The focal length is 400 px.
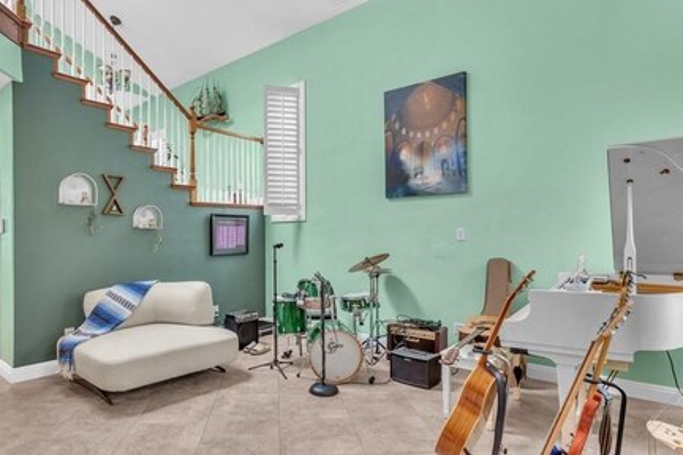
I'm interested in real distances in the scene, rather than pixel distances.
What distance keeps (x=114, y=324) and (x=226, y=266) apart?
70.5 inches

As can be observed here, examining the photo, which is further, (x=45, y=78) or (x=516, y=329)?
(x=45, y=78)

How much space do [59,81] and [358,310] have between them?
348 centimetres

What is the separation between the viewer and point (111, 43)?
5801mm

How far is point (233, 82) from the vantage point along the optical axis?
5.95 metres

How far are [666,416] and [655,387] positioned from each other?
0.34 metres

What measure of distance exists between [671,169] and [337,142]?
3.19 meters

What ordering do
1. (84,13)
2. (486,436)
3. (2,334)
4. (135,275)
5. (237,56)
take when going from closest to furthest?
(486,436) → (2,334) → (135,275) → (84,13) → (237,56)

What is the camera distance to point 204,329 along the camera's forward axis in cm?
348

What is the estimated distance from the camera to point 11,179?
3.10 meters

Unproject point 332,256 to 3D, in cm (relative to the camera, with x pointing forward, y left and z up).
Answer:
(483, 14, -36)

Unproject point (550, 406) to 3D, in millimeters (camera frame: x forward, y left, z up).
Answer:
(3066, -1495, -1317)

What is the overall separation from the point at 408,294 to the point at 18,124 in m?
3.96

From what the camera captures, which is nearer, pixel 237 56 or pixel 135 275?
pixel 135 275

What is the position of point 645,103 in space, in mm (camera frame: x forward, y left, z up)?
(3338, -2225, 912)

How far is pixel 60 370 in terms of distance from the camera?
3055 mm

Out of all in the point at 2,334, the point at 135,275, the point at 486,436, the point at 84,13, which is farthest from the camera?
the point at 84,13

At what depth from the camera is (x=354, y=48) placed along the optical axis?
4.75 meters

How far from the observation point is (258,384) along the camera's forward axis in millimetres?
3262

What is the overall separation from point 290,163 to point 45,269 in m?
2.87

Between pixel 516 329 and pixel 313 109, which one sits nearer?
pixel 516 329

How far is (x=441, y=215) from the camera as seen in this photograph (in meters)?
4.14

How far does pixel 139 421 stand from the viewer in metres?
2.48
